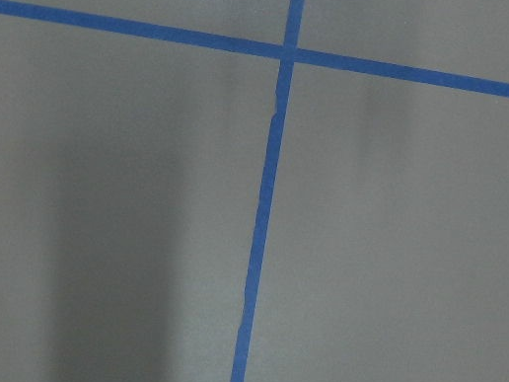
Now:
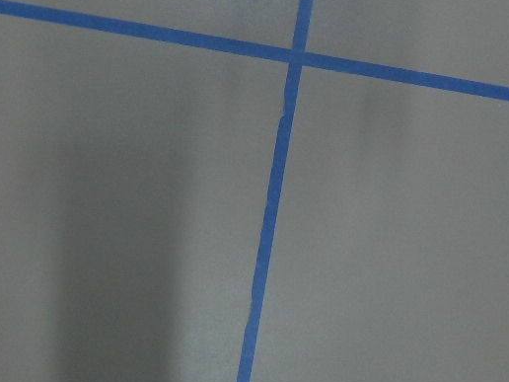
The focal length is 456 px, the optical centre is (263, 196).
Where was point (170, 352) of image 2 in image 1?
[162, 355]
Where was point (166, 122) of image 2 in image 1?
[155, 121]
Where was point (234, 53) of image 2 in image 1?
[224, 50]
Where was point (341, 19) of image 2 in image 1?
[334, 14]
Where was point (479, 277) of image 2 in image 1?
[476, 277]
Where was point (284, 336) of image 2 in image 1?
[278, 337]
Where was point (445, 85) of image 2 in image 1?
[440, 81]
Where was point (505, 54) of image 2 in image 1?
[502, 49]
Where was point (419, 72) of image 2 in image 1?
[414, 68]
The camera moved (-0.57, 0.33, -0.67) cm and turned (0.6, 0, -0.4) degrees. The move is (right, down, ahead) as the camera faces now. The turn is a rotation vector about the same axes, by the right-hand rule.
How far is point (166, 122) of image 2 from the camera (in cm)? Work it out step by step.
Same point in image 1: (155, 121)
Lens distortion: small
With the camera's turn undone = (155, 121) rotated by (-0.6, 0, 0.4) degrees = (156, 125)
Parallax in x = 156 − 166 = -10 px
Pixels from centre = 156 − 263 = -107 px
Depth = (focal length × move right − pixels from centre × move ahead) / parallax = (456 × (-0.57) − (-107) × (-0.67)) / (-10) = (-259.92 − 71.69) / (-10) = -331.61 / (-10) = 33.2 cm
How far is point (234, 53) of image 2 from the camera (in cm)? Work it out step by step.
Same point in image 1: (224, 50)
Lens distortion: small
With the camera's turn undone = (224, 50) rotated by (-0.6, 0, 0.4) degrees = (225, 55)
Parallax in x = 225 − 234 = -9 px, too small to triangulate
Depth ≈ 33.4 cm
